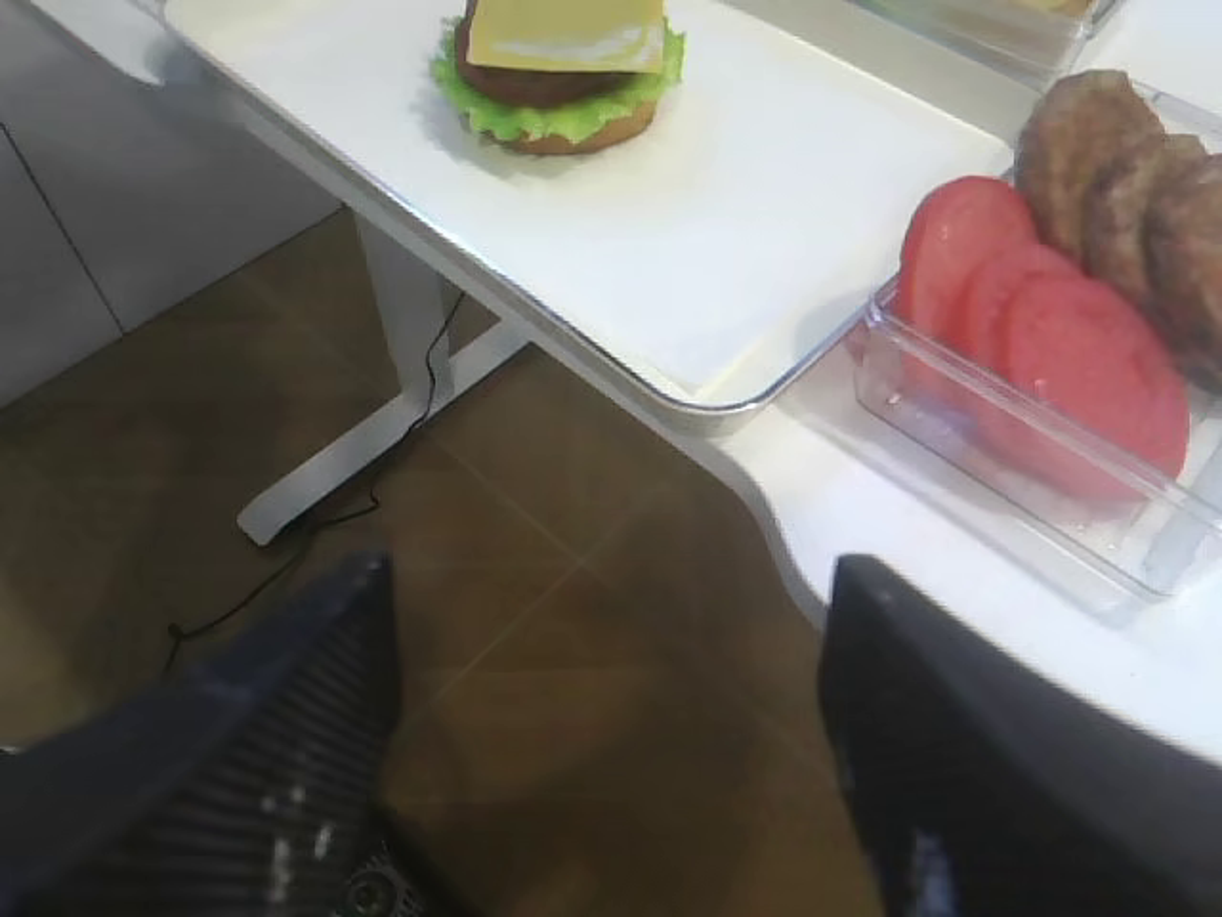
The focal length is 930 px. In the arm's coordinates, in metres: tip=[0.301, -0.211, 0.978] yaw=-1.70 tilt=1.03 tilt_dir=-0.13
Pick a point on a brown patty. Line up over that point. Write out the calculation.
Brown patty: at (1093, 113)
Where the gripper would land: (605, 887)
Error right in the image: about 0.183 m
Error up in the image: about 0.258 m
Image right, in the arm's axes = (cos(yaw), sin(yaw)) = (cos(-1.70), sin(-1.70)) = (-0.129, -0.992)
Image up, in the arm's axes = (-sin(yaw), cos(yaw)) = (0.992, -0.129)
Move = error right * image right + error up * image up = 0.183 * (-0.129, -0.992) + 0.258 * (0.992, -0.129) = (0.232, -0.215) m
New position = tip + move = (0.301, -0.211) + (0.232, -0.215) = (0.533, -0.426) m
Distance to move = sqrt(0.232^2 + (-0.215)^2) = 0.316 m
Lined up already (within 0.02 m)? 0.316 >= 0.02, so no
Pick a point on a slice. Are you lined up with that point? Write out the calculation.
Slice: at (1079, 352)
Where the gripper would land: (605, 887)
Error right in the image: about 0.160 m
Error up in the image: about 0.161 m
Image right, in the arm's axes = (cos(yaw), sin(yaw)) = (cos(-1.70), sin(-1.70)) = (-0.129, -0.992)
Image up, in the arm's axes = (-sin(yaw), cos(yaw)) = (0.992, -0.129)
Move = error right * image right + error up * image up = 0.160 * (-0.129, -0.992) + 0.161 * (0.992, -0.129) = (0.139, -0.179) m
New position = tip + move = (0.301, -0.211) + (0.139, -0.179) = (0.440, -0.390) m
Distance to move = sqrt(0.139^2 + (-0.179)^2) = 0.227 m
Lined up (within 0.02 m)? 0.227 >= 0.02, so no
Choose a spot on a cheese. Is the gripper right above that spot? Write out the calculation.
Cheese: at (562, 37)
Where the gripper would land: (605, 887)
Error right in the image: about -0.021 m
Error up in the image: about 0.319 m
Image right, in the arm's axes = (cos(yaw), sin(yaw)) = (cos(-1.70), sin(-1.70)) = (-0.129, -0.992)
Image up, in the arm's axes = (-sin(yaw), cos(yaw)) = (0.992, -0.129)
Move = error right * image right + error up * image up = -0.021 * (-0.129, -0.992) + 0.319 * (0.992, -0.129) = (0.319, -0.020) m
New position = tip + move = (0.301, -0.211) + (0.319, -0.020) = (0.620, -0.231) m
Distance to move = sqrt(0.319^2 + (-0.020)^2) = 0.320 m
Lined up (within 0.02 m)? 0.320 >= 0.02, so no
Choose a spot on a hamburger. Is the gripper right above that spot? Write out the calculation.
Hamburger: at (545, 113)
Where the gripper would land: (605, 887)
Error right in the image: about -0.028 m
Error up in the image: about 0.302 m
Image right, in the arm's axes = (cos(yaw), sin(yaw)) = (cos(-1.70), sin(-1.70)) = (-0.129, -0.992)
Image up, in the arm's axes = (-sin(yaw), cos(yaw)) = (0.992, -0.129)
Move = error right * image right + error up * image up = -0.028 * (-0.129, -0.992) + 0.302 * (0.992, -0.129) = (0.303, -0.011) m
New position = tip + move = (0.301, -0.211) + (0.303, -0.011) = (0.604, -0.222) m
Distance to move = sqrt(0.303^2 + (-0.011)^2) = 0.303 m
Lined up (within 0.02 m)? 0.303 >= 0.02, so no
